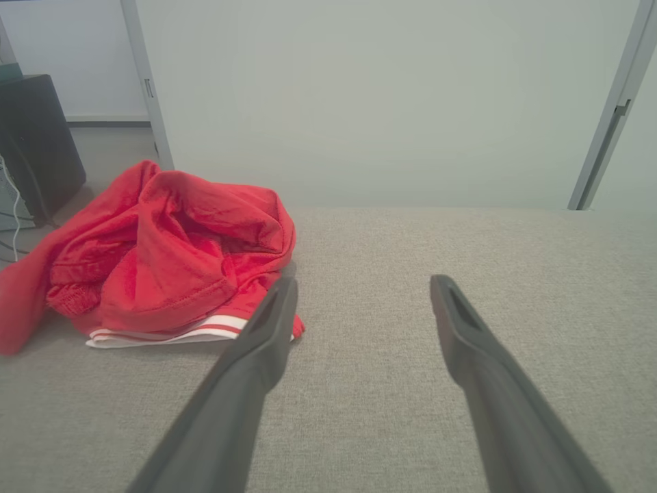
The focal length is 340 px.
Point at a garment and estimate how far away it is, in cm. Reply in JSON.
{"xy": [161, 264], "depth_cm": 22.5}
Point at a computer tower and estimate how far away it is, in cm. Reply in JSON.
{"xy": [15, 107], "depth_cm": 110.5}
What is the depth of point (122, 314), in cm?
22.8
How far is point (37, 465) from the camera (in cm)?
18.7
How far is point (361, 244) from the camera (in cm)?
39.1
